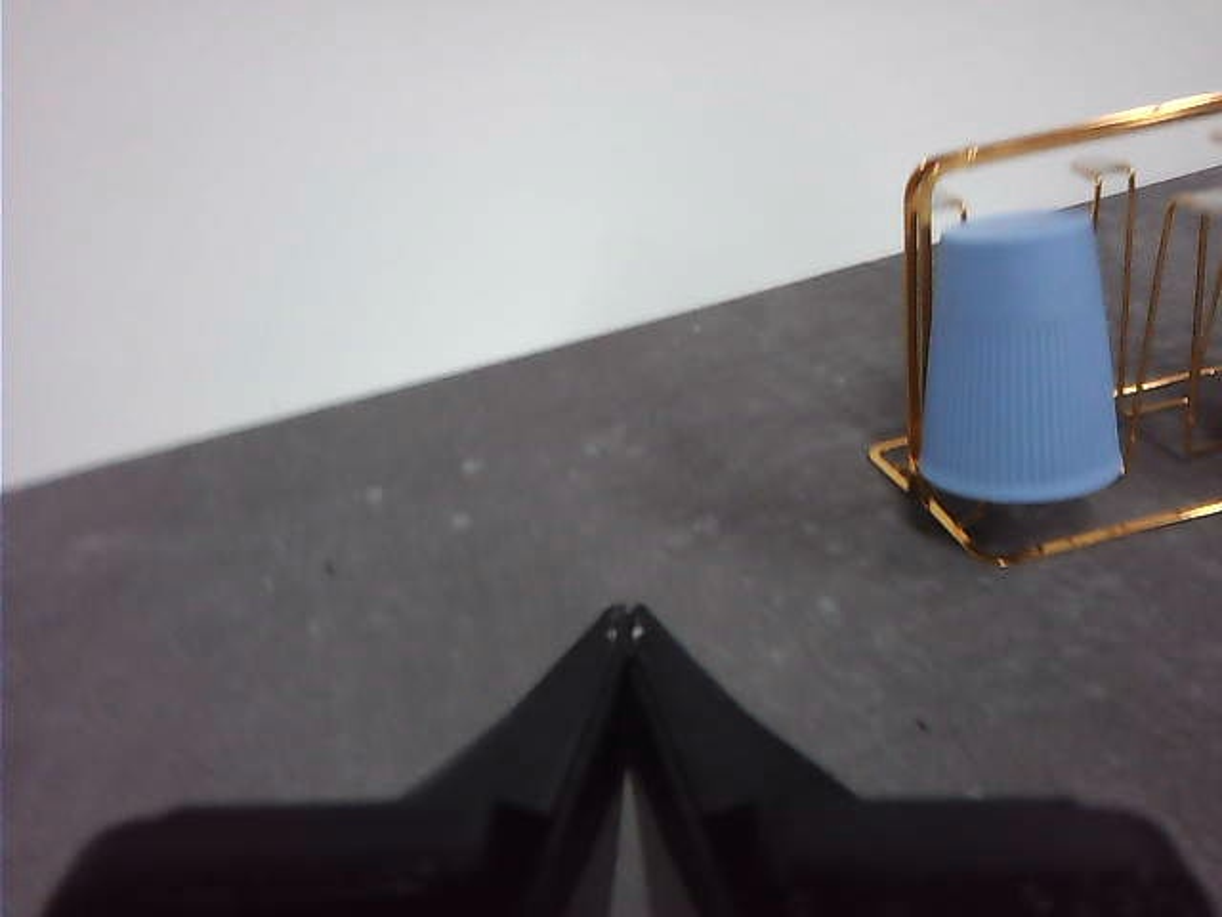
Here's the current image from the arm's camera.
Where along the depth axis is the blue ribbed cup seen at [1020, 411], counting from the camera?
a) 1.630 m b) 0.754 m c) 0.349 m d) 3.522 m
c) 0.349 m
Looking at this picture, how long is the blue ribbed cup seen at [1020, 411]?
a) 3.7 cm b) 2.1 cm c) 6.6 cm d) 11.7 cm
d) 11.7 cm
